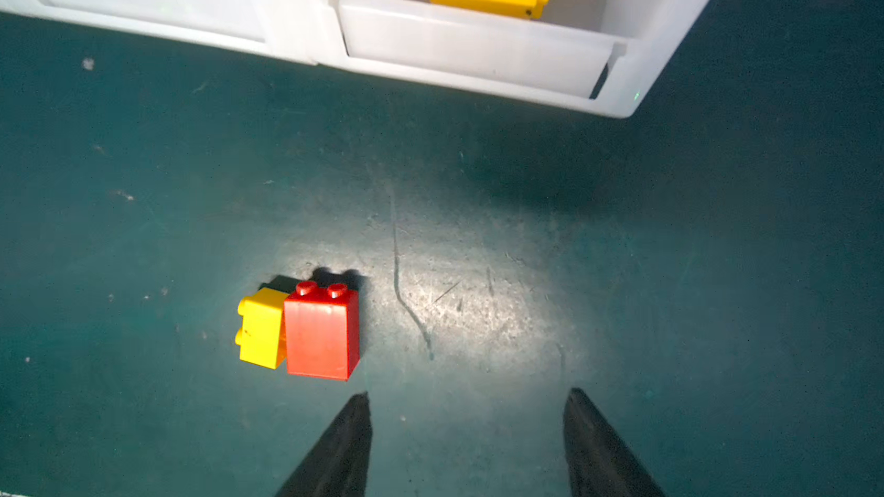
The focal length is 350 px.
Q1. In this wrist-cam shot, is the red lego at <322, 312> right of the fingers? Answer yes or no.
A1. No

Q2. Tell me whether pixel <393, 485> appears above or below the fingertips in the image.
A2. Below

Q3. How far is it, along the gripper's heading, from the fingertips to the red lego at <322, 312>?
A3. 72 mm

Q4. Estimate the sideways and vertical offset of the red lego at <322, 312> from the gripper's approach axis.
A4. 64 mm to the left, then 29 mm down

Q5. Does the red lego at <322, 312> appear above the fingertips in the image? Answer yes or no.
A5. Yes

